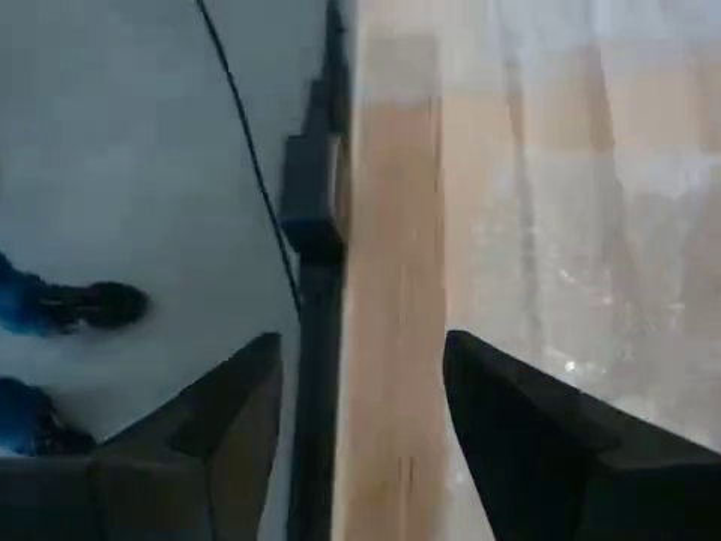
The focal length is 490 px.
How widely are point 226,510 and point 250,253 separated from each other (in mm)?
1059

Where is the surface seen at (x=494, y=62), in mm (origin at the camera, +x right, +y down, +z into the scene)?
(74, -116, 277)

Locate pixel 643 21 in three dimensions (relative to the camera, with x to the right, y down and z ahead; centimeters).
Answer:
(15.5, -13.7, 27.9)

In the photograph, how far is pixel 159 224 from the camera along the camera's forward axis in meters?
1.125

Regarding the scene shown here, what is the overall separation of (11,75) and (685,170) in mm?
1628

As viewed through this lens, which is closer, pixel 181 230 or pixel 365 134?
pixel 365 134

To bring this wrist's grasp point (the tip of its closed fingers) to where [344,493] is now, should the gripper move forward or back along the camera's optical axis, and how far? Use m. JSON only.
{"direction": "forward", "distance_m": 0.096}

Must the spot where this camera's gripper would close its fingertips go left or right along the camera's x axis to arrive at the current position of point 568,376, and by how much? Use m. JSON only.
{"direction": "right", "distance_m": 0.088}

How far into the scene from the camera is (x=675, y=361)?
21.7 centimetres

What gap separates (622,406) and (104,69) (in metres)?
1.468

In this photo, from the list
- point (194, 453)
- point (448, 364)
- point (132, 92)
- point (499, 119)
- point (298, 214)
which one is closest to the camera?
point (194, 453)

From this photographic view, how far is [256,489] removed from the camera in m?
0.079

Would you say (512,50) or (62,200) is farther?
(62,200)

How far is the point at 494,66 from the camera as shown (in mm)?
276

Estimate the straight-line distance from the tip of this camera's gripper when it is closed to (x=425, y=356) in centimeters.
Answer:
11.9

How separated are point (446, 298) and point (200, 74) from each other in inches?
48.51

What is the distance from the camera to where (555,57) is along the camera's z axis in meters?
0.276

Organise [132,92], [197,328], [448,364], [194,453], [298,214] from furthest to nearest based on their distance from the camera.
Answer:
1. [132,92]
2. [197,328]
3. [298,214]
4. [448,364]
5. [194,453]

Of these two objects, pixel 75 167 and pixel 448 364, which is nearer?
pixel 448 364

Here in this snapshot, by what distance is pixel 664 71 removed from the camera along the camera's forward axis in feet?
0.877

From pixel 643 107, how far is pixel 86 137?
1.307m

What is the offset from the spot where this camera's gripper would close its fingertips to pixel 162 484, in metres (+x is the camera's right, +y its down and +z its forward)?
(-0.019, 0.000, -0.068)

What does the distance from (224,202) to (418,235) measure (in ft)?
3.176

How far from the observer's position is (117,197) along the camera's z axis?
1.151 metres

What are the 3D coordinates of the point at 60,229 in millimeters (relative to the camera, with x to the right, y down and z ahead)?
(-732, -101, 1130)

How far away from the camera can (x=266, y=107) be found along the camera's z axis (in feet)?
3.906

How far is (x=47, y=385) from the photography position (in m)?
1.002
